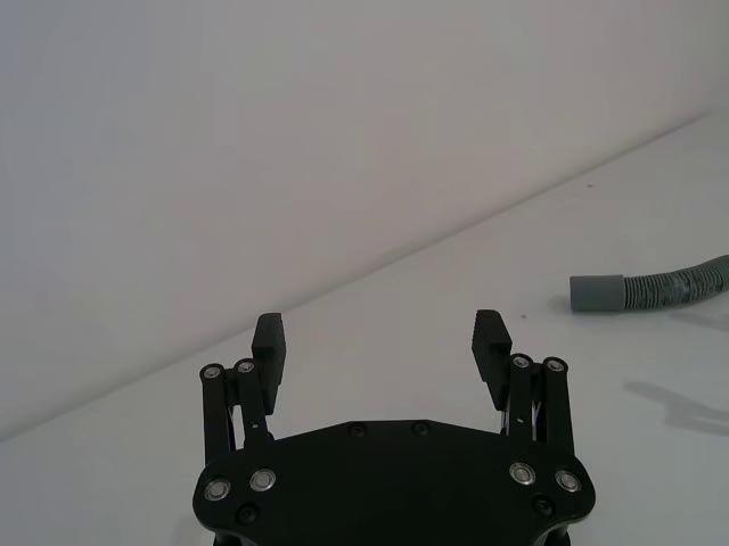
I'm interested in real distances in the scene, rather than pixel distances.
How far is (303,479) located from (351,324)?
27.4 cm

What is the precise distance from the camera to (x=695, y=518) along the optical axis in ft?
0.725

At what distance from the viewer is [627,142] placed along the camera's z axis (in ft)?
2.199

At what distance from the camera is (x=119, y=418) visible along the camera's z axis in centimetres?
31.3

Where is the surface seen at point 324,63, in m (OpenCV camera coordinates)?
(-0.033, -0.178, 0.373)

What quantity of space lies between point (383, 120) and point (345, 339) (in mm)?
214

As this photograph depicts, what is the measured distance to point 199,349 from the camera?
1.329 ft

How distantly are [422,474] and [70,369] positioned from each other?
0.351m

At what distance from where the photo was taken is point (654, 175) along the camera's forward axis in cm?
58.6

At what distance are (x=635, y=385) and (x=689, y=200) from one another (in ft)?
1.109

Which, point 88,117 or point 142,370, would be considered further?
point 142,370

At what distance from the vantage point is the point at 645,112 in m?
0.666

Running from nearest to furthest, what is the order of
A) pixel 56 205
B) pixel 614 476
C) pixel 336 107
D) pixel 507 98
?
pixel 614 476, pixel 56 205, pixel 336 107, pixel 507 98

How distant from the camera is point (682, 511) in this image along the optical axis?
22.4cm

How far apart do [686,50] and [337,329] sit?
2.287 feet

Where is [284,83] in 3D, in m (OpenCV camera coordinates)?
(-0.064, -0.156, 0.362)

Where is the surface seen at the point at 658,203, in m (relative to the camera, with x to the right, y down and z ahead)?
(0.344, -0.084, 0.517)

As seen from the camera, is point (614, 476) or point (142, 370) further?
point (142, 370)

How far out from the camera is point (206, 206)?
0.370 metres

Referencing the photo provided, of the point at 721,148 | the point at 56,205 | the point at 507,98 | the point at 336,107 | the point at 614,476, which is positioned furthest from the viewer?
the point at 721,148

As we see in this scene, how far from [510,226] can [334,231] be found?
0.200 meters

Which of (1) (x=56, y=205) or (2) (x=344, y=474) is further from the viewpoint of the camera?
(1) (x=56, y=205)

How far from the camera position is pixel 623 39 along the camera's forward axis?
0.574 m
